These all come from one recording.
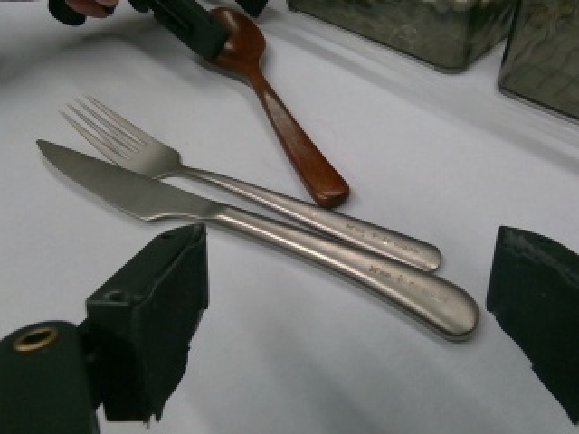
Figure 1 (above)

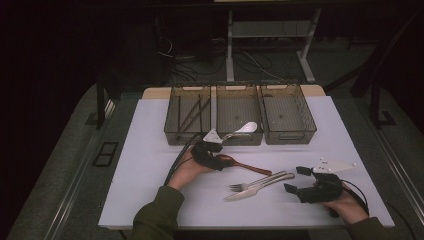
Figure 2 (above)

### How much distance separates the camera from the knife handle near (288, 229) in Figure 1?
6 in

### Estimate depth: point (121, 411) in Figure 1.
3 in

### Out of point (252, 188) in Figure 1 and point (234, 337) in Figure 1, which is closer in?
Point (234, 337) in Figure 1

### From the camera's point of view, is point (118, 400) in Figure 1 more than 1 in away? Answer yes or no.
Yes

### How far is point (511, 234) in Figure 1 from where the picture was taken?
3 in

